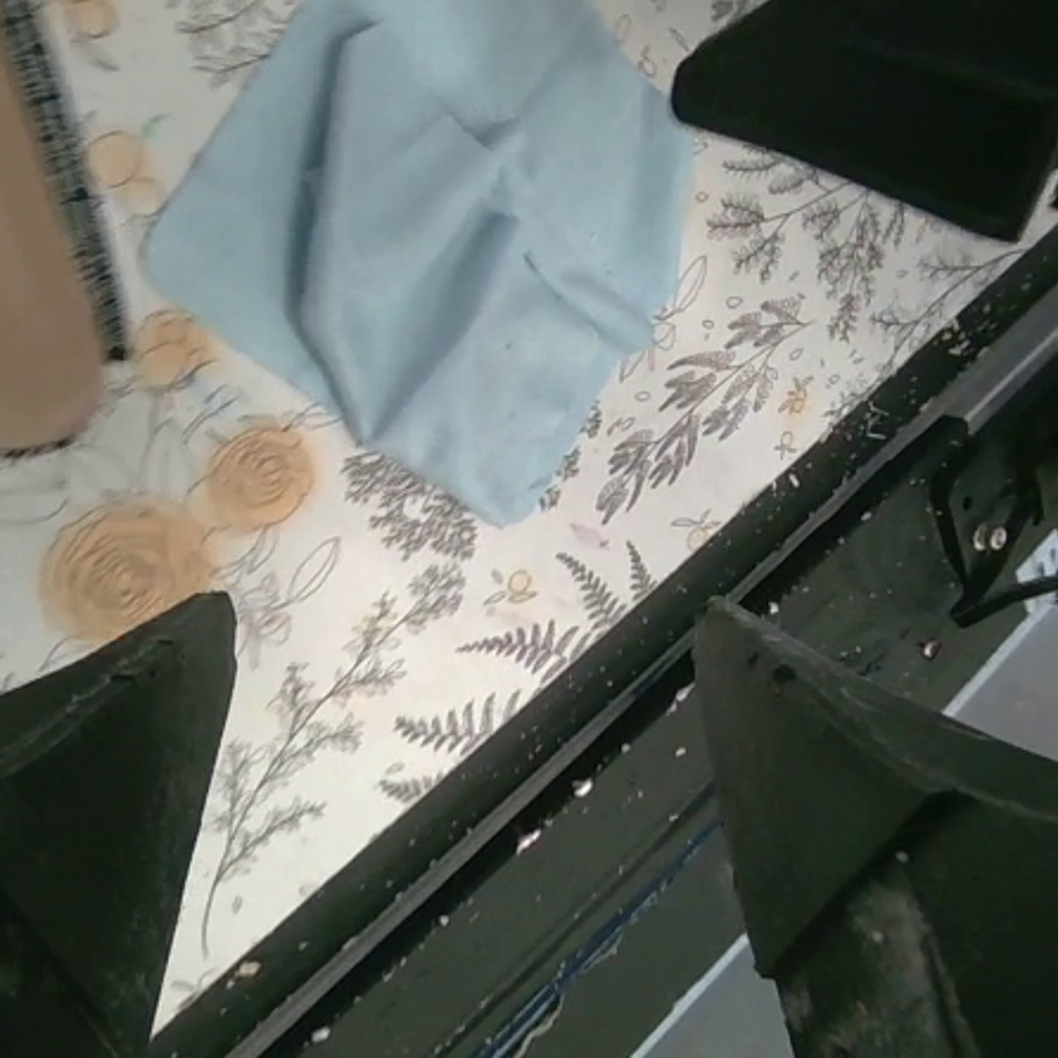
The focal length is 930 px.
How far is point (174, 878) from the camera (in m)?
0.12
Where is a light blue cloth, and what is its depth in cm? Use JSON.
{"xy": [428, 221], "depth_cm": 23.6}
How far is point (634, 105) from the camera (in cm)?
27.2
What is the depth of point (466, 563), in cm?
27.7
